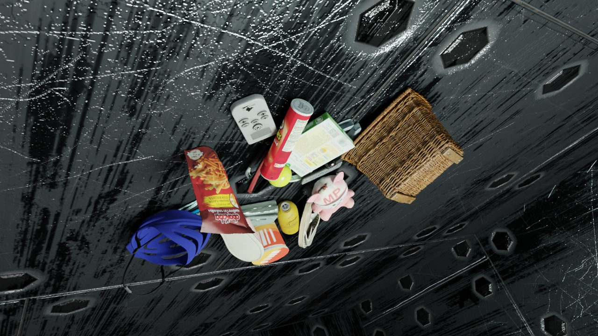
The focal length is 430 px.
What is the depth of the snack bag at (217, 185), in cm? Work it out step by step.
Opposite edges: (208, 147), (227, 234)
Actual size across the line of sight ≈ 19.6 cm
Apparent size = √((227 − 208)² + (234 − 147)²) = 89 px
Distance = focal length × actual size / apparent size = 430 × 19.6 / 89 = 94.7 cm
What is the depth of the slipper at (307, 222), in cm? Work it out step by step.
Opposite edges: (311, 203), (299, 246)
Actual size across the line of sight ≈ 15.5 cm
Apparent size = √((311 − 299)² + (246 − 203)²) = 45 px
Distance = focal length × actual size / apparent size = 430 × 15.5 / 45 = 148.1 cm
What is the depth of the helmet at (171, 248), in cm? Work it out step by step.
Opposite edges: (122, 284), (201, 220)
Actual size across the line of sight ≈ 26.1 cm
Apparent size = √((201 − 122)² + (284 − 220)²) = 102 px
Distance = focal length × actual size / apparent size = 430 × 26.1 / 102 = 110.0 cm
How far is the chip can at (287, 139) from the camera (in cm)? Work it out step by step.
Opposite edges: (305, 100), (264, 178)
Actual size across the line of sight ≈ 20.2 cm
Apparent size = √((305 − 264)² + (178 − 100)²) = 88 px
Distance = focal length × actual size / apparent size = 430 × 20.2 / 88 = 98.7 cm
